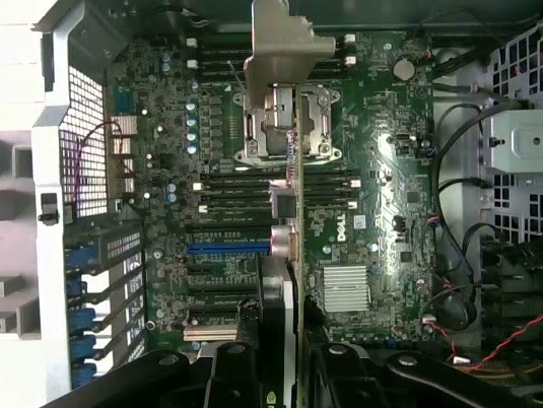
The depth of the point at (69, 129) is 28.0 cm.
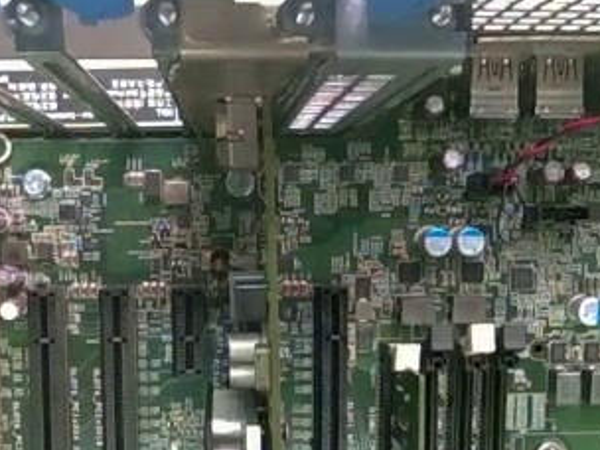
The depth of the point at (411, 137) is 23.0 cm.
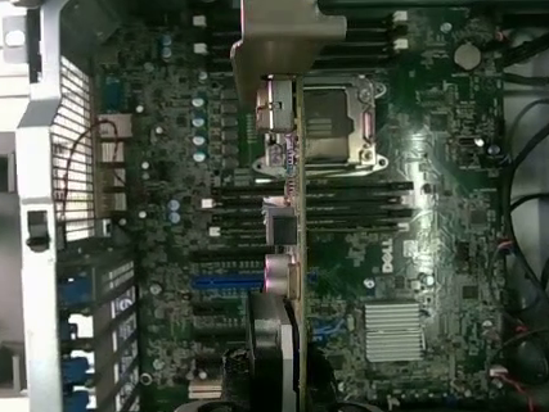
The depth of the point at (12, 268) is 39.4 cm.
